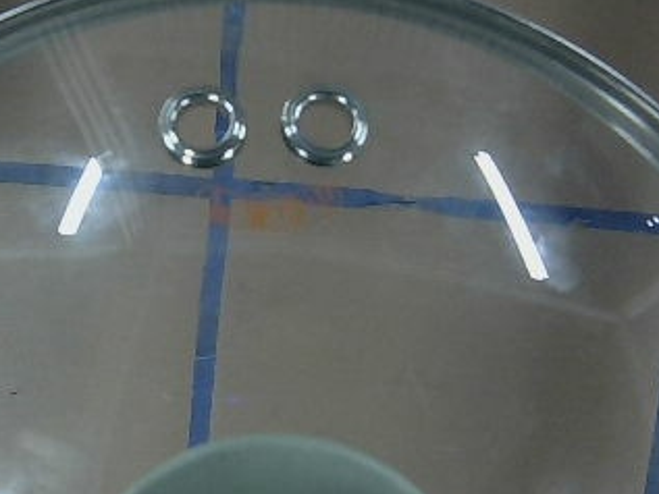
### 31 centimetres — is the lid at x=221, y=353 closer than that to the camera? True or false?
False

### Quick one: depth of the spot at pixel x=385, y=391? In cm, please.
48.4

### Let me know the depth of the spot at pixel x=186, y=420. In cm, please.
47.2

